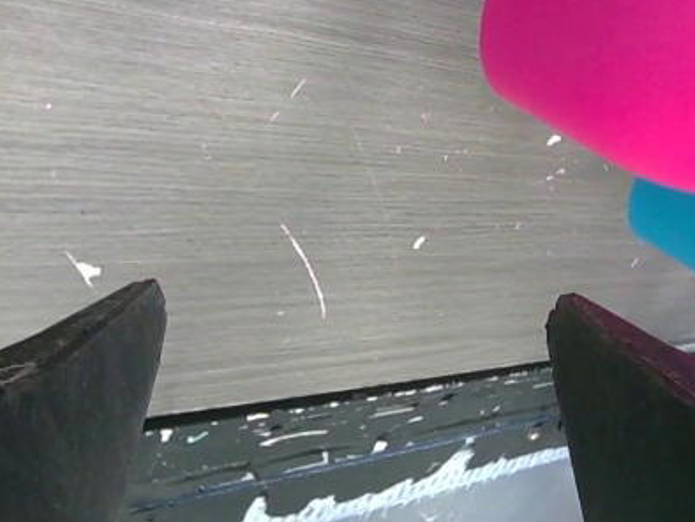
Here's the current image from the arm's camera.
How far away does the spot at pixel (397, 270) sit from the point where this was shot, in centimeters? The spot at pixel (397, 270) sits about 42.2 centimeters away.
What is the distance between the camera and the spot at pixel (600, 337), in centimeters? 11.5 centimeters.
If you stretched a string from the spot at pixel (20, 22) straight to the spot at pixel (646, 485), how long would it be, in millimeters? About 249 millimeters, straight-line.
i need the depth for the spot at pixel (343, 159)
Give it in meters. It's roughly 0.354 meters from the lens.
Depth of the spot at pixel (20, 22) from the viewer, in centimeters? It's roughly 24.7 centimeters from the lens.
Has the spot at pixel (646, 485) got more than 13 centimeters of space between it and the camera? No.
